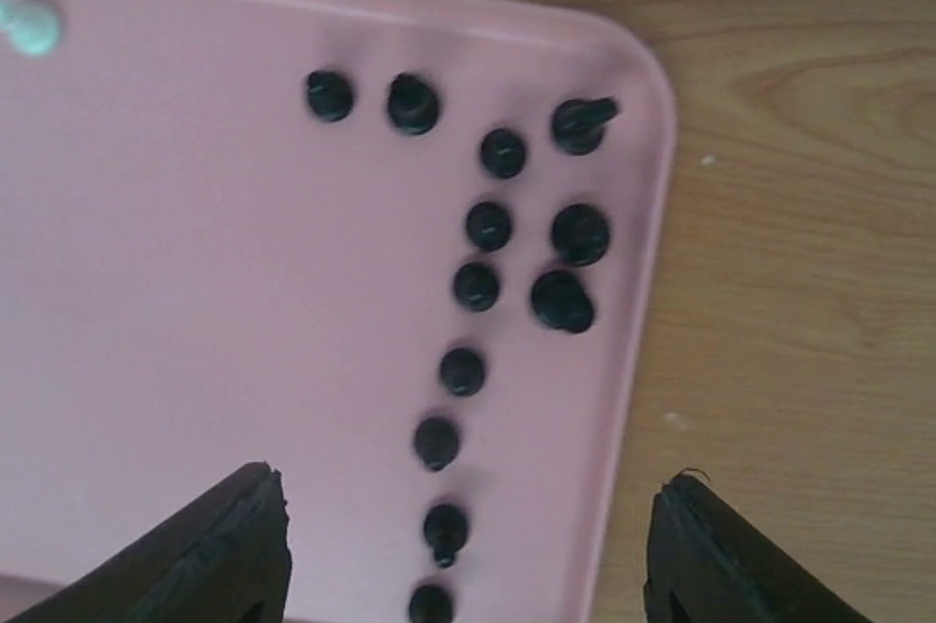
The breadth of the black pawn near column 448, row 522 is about 1.4 centimeters.
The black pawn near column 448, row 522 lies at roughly 21.9 centimeters from the camera.
